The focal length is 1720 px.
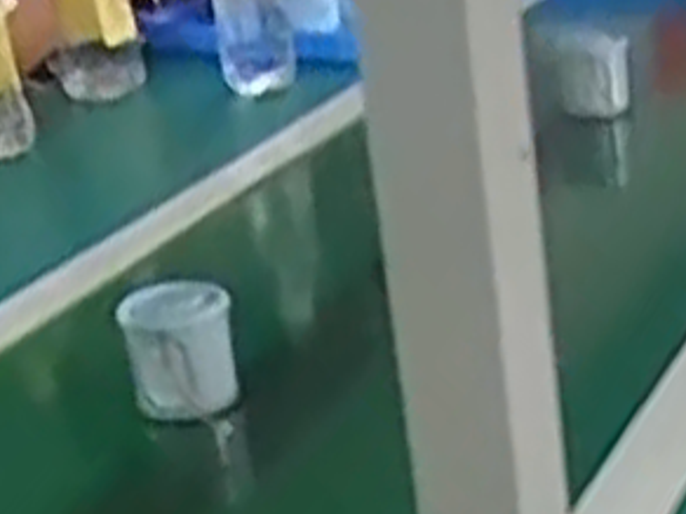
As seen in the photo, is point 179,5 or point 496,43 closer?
point 496,43

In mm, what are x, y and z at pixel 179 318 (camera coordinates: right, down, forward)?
(-84, 32, 899)

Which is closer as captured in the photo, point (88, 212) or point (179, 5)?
point (88, 212)

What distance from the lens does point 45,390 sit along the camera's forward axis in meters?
1.57

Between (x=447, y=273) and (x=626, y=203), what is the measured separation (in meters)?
0.89

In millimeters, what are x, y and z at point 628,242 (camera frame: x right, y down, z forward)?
(237, -12, 1419)

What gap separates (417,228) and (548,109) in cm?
82.2

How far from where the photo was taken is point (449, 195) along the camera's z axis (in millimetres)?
539

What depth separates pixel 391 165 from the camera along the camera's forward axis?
1.782 ft

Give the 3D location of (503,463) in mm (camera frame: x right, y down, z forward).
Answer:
(54, 69, 569)

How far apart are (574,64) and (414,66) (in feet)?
2.76

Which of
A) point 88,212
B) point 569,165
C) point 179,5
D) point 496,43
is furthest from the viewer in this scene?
point 179,5

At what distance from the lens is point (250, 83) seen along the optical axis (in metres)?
1.57

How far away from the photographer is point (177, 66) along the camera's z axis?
167.9cm

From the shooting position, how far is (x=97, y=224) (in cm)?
151.8

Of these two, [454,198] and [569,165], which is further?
[569,165]

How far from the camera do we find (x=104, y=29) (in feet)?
5.32

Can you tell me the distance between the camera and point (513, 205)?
0.55m

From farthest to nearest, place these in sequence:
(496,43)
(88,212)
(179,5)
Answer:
(179,5)
(88,212)
(496,43)

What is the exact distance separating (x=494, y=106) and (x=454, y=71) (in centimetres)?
1.9

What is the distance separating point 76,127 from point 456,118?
3.530 feet

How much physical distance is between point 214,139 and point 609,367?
1.420ft

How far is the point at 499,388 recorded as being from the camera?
559 mm
